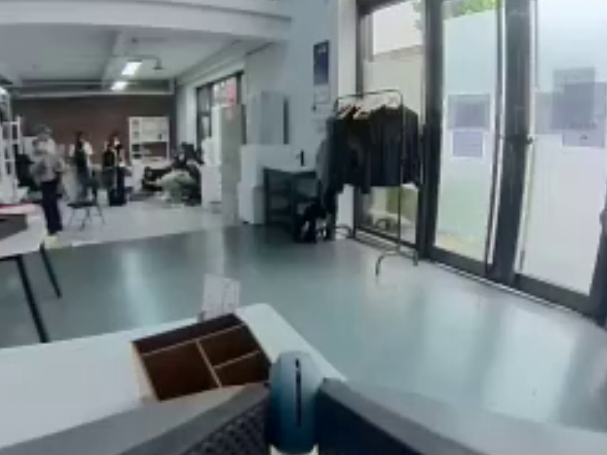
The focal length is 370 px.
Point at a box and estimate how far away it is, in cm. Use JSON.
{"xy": [205, 356], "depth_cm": 55.9}
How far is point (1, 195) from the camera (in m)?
3.425
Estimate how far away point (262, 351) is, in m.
0.594
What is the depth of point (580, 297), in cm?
215.4
